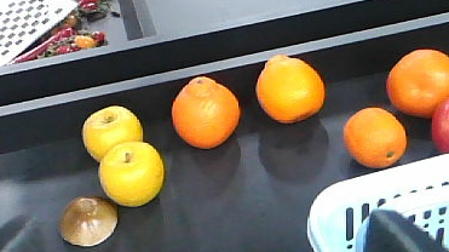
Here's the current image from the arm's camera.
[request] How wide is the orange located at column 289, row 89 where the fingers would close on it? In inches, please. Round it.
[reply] 4
